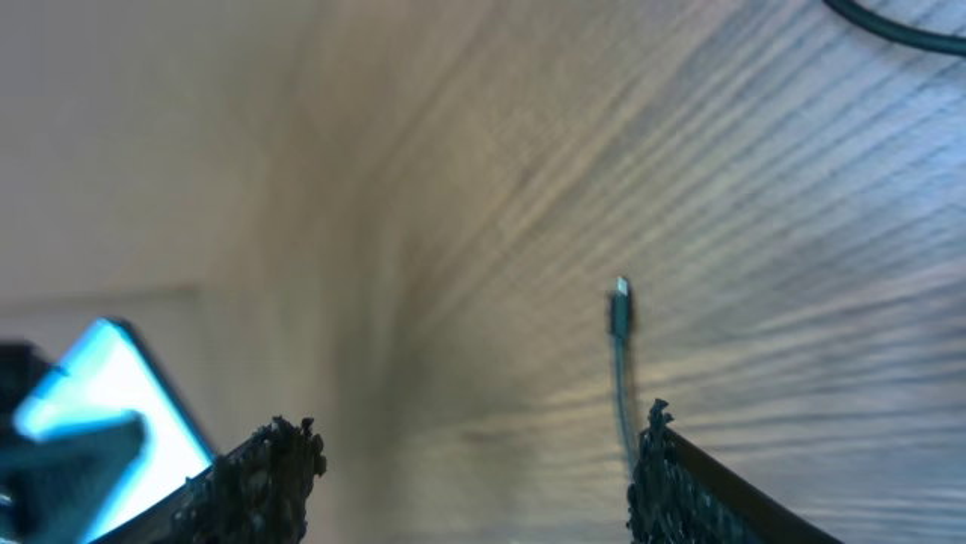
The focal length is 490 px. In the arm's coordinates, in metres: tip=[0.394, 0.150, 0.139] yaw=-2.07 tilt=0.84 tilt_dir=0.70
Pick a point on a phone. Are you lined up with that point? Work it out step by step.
Phone: at (106, 383)
Spot straight below the gripper: (747, 317)
Gap right in the image ~ -0.213 m
Gap up in the image ~ -0.038 m
Image right, in the arm's axes = (cos(yaw), sin(yaw)) = (cos(-2.07), sin(-2.07)) = (-0.479, -0.878)
Image up, in the arm's axes = (-sin(yaw), cos(yaw)) = (0.878, -0.479)
Move = gap right * image right + gap up * image up = -0.213 * (-0.479, -0.878) + (-0.038) * (0.878, -0.479) = (0.069, 0.205) m
New position = tip + move = (0.394, 0.150) + (0.069, 0.205) = (0.463, 0.355) m
Distance to move = sqrt(0.069**2 + 0.205**2) = 0.216 m
Lined up (within 0.02 m)? 0.216 >= 0.02, so no
